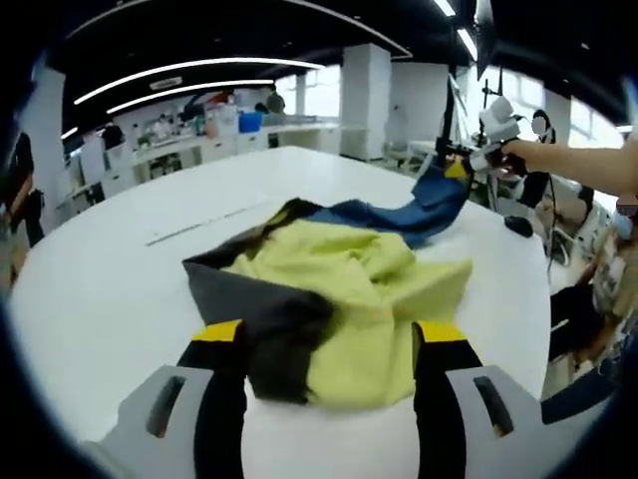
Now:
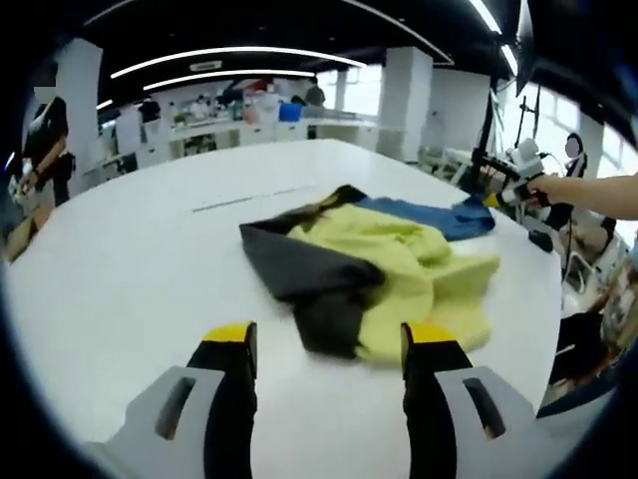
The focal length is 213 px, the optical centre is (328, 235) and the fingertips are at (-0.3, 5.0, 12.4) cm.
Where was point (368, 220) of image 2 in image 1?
[319, 236]
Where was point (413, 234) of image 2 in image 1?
[369, 245]
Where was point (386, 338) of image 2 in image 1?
[339, 379]
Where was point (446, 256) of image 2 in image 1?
[408, 266]
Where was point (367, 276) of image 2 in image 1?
[314, 310]
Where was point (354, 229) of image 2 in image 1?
[304, 247]
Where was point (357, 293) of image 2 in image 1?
[304, 331]
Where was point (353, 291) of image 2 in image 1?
[299, 329]
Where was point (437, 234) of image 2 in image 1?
[397, 239]
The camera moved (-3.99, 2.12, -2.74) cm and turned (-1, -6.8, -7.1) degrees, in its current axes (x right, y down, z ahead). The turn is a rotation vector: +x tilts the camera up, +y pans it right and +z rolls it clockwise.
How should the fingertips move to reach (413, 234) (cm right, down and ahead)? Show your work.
Same point in image 1: (369, 245)
Lens distortion: too large to triangulate
Estimated depth ≈ 31.6 cm
Right of the camera ≈ 13.4 cm
Down from the camera ≈ -0.2 cm
Offset = (right, down, depth) - fingertips = (13.4, -0.2, 31.6) - (-0.3, 5.0, 12.4) = (13.7, -5.2, 19.2) cm
If I closed now, would that point be between the fingertips? no
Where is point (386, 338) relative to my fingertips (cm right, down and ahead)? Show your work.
Same point in image 1: (339, 379)
Lens distortion: too large to triangulate
Estimated depth ≈ 16.0 cm
Right of the camera ≈ 4.9 cm
Down from the camera ≈ 8.8 cm
Offset = (right, down, depth) - fingertips = (4.9, 8.8, 16.0) - (-0.3, 5.0, 12.4) = (5.2, 3.8, 3.6) cm
If I closed now, would that point be between the fingertips? no
